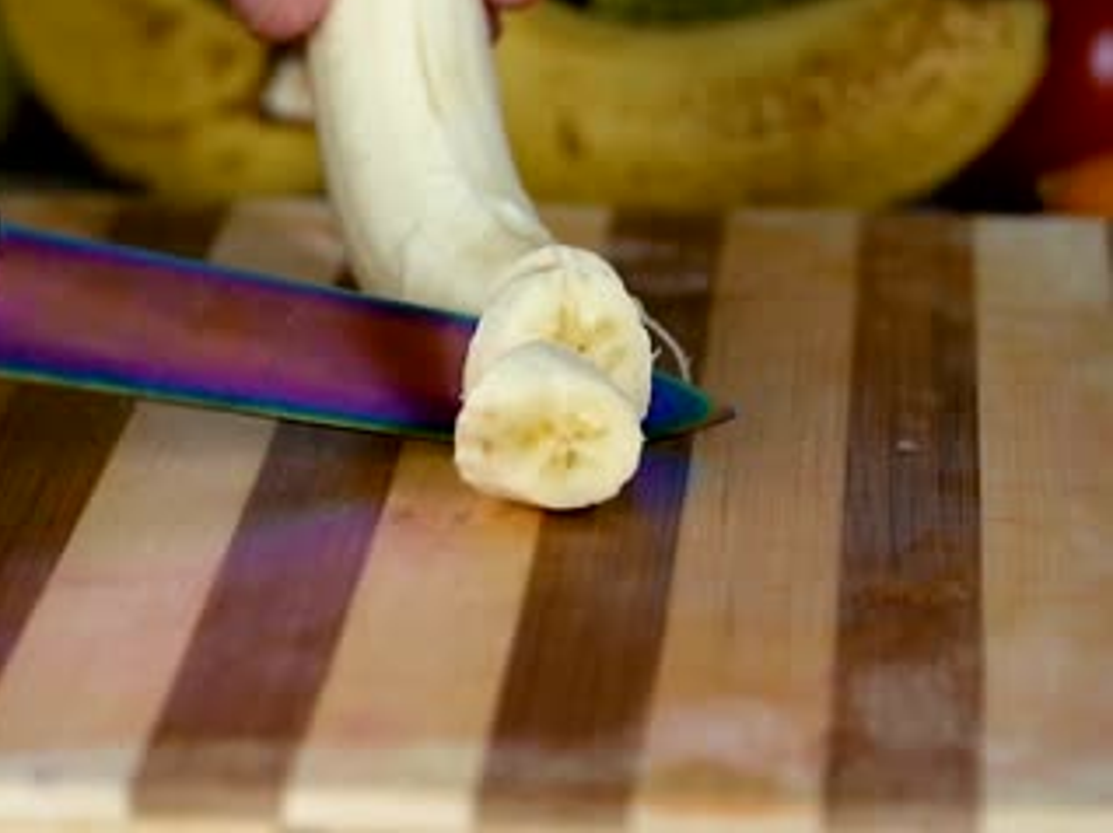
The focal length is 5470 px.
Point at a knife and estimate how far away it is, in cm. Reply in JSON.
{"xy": [183, 337], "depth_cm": 91.6}
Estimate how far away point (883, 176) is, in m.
1.089
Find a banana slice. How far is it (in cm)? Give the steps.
Position in the image: (547, 432)
Opposite edges: (460, 414), (638, 449)
Apparent size = sqrt((638 - 460)**2 + (449 - 414)**2) = 181 px
Actual size ~ 3.0 cm
Depth = focal length * actual size / apparent size = 5470 * 3.0 / 181 = 90.7 cm
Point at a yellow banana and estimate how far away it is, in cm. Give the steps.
Position in the image: (778, 92)
Opposite edges: (512, 127), (1044, 50)
Apparent size = sqrt((1044 - 512)**2 + (127 - 50)**2) = 538 px
Actual size ~ 10.6 cm
Depth = focal length * actual size / apparent size = 5470 * 10.6 / 538 = 107.8 cm
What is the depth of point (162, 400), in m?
0.920
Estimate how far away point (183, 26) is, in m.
1.096
